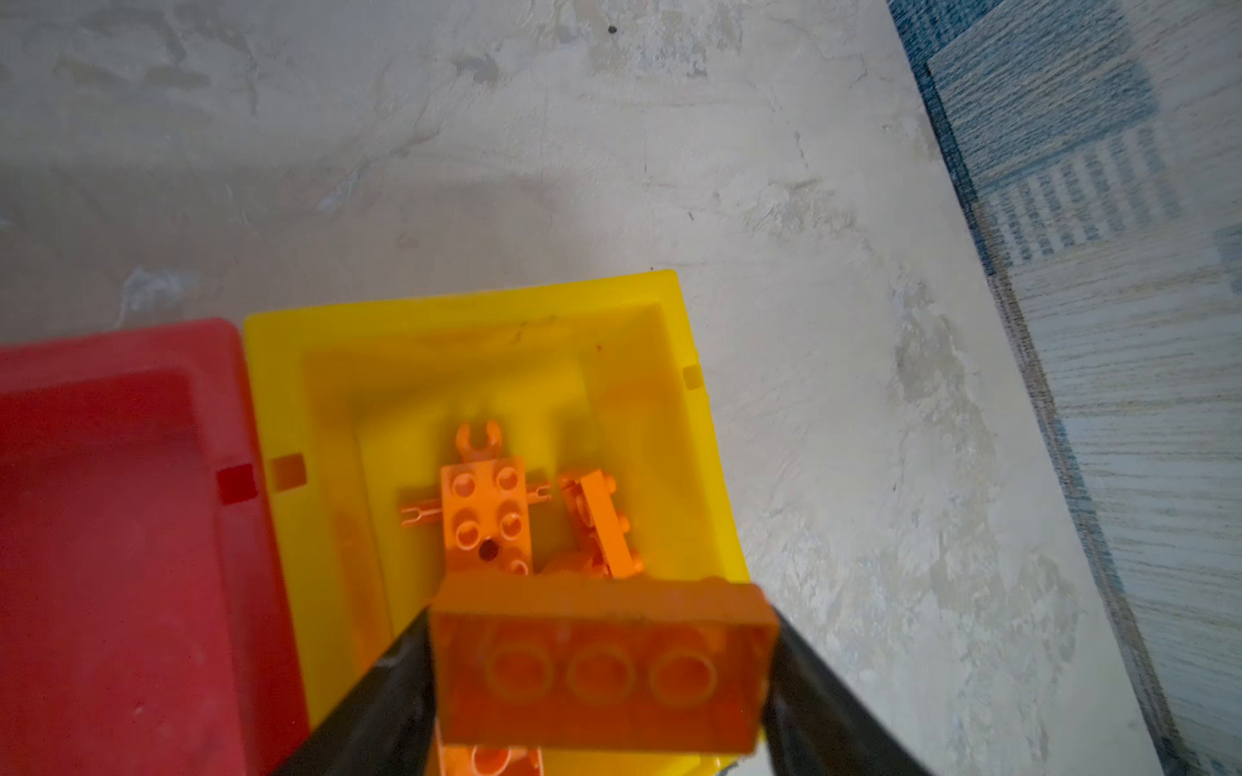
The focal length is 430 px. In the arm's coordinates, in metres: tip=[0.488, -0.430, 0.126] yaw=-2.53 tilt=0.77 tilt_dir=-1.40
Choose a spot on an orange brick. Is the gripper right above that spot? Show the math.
Orange brick: at (597, 678)
Where the gripper would land: (593, 625)
Gap right in the image ≈ -0.007 m
Gap up in the image ≈ -0.003 m
Image right, in the arm's axes = (cos(yaw), sin(yaw)) = (cos(-2.53), sin(-2.53)) = (-0.819, -0.574)
Image up, in the arm's axes = (-sin(yaw), cos(yaw)) = (0.574, -0.819)
Move = gap right * image right + gap up * image up = -0.007 * (-0.819, -0.574) + (-0.003) * (0.574, -0.819) = (0.004, 0.006) m
Goal = tip + move = (0.488, -0.430) + (0.004, 0.006) = (0.492, -0.424) m
Length of the move = sqrt(0.004^2 + 0.006^2) = 0.007 m
Lined up (within 0.02 m)? 0.007 < 0.02, so yes
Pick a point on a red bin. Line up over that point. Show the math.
Red bin: at (121, 348)
Where the gripper would land: (593, 625)
Gap right in the image ≈ -0.096 m
Gap up in the image ≈ 0.054 m
Image right, in the arm's axes = (cos(yaw), sin(yaw)) = (cos(-2.53), sin(-2.53)) = (-0.819, -0.574)
Image up, in the arm's axes = (-sin(yaw), cos(yaw)) = (0.574, -0.819)
Move = gap right * image right + gap up * image up = -0.096 * (-0.819, -0.574) + 0.054 * (0.574, -0.819) = (0.110, 0.011) m
Goal = tip + move = (0.488, -0.430) + (0.110, 0.011) = (0.598, -0.419) m
Length of the move = sqrt(0.110^2 + 0.011^2) = 0.111 m
Lined up before the move (within 0.02 m)? 0.111 >= 0.02, so no
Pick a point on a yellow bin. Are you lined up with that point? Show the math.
Yellow bin: at (464, 314)
Where the gripper would land: (593, 625)
Gap right in the image ≈ -0.029 m
Gap up in the image ≈ 0.069 m
Image right, in the arm's axes = (cos(yaw), sin(yaw)) = (cos(-2.53), sin(-2.53)) = (-0.819, -0.574)
Image up, in the arm's axes = (-sin(yaw), cos(yaw)) = (0.574, -0.819)
Move = gap right * image right + gap up * image up = -0.029 * (-0.819, -0.574) + 0.069 * (0.574, -0.819) = (0.063, -0.040) m
Goal = tip + move = (0.488, -0.430) + (0.063, -0.040) = (0.551, -0.470) m
Length of the move = sqrt(0.063^2 + (-0.040)^2) = 0.075 m
Lined up (within 0.02 m)? 0.075 >= 0.02, so no
